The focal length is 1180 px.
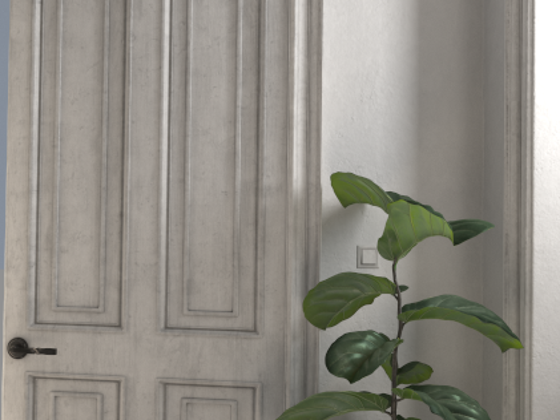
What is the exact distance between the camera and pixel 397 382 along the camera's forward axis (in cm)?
408

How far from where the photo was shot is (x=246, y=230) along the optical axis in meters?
4.18

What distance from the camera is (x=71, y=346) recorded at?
4228mm

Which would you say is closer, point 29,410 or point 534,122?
point 534,122

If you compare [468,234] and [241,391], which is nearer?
[468,234]

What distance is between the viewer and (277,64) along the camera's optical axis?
4.16 m

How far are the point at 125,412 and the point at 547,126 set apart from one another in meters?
1.75

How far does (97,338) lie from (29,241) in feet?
1.43

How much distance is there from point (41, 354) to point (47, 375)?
0.12 m

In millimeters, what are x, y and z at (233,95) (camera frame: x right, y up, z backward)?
(-167, 409, -4200)

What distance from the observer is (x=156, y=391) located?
418 cm

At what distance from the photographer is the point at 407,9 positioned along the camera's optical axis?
14.0 feet

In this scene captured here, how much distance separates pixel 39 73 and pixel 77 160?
356 mm

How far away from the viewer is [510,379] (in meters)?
4.05

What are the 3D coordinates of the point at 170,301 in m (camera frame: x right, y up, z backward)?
(-0.39, -0.33, -4.21)

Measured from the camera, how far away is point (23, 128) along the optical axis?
4.27 meters

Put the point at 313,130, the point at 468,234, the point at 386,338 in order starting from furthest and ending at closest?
the point at 313,130
the point at 386,338
the point at 468,234

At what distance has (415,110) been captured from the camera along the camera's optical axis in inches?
168

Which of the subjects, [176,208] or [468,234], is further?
[176,208]

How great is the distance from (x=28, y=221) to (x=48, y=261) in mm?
164

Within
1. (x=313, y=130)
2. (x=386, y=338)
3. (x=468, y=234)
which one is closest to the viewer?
(x=468, y=234)

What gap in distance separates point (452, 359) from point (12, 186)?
1.70m

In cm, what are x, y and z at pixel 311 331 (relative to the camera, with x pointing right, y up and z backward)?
(11, -42, -412)
